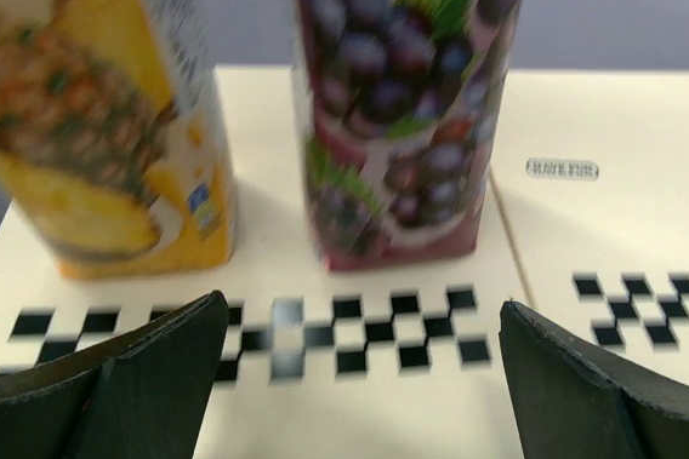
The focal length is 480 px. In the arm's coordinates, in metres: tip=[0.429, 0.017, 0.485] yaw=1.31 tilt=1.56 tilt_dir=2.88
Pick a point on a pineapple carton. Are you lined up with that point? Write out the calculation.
Pineapple carton: pixel (112, 153)
Spot straight below the gripper: (354, 365)
Gap right in the image ~ -0.075 m
Gap up in the image ~ 0.025 m
Image right, in the arm's axes = (cos(yaw), sin(yaw)) = (cos(1.31), sin(1.31)) = (0.258, 0.966)
Image up, in the arm's axes = (-sin(yaw), cos(yaw)) = (-0.966, 0.258)
Move = gap right * image right + gap up * image up = -0.075 * (0.258, 0.966) + 0.025 * (-0.966, 0.258) = (-0.043, -0.066) m
Goal = tip + move = (0.429, 0.017) + (-0.043, -0.066) = (0.386, -0.049) m
Length of the move = sqrt((-0.043)**2 + (-0.066)**2) = 0.079 m
Lined up (within 0.02 m)? 0.079 >= 0.02, so no
